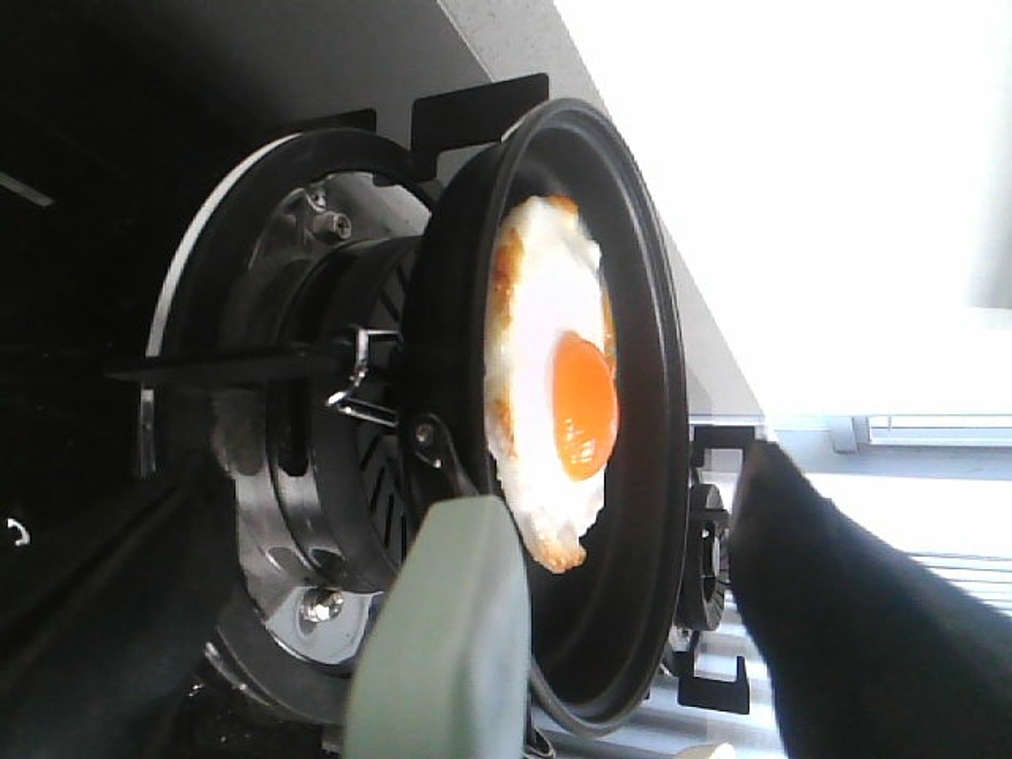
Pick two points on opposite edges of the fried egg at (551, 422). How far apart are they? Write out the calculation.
Actual size: about 10.8 cm
Endpoints: (551, 198), (551, 570)
Size in the image = 570 - 198 = 372 px
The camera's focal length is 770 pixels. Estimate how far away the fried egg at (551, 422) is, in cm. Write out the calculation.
Depth = focal length * actual size / size in the image = 770 * 10.8 / 372 = 22.4 cm
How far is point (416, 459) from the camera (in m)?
0.156
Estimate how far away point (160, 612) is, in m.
0.082
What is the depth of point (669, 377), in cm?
28.9
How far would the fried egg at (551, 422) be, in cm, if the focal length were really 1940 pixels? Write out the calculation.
Depth = focal length * actual size / size in the image = 1940 * 10.8 / 372 = 56.3 cm
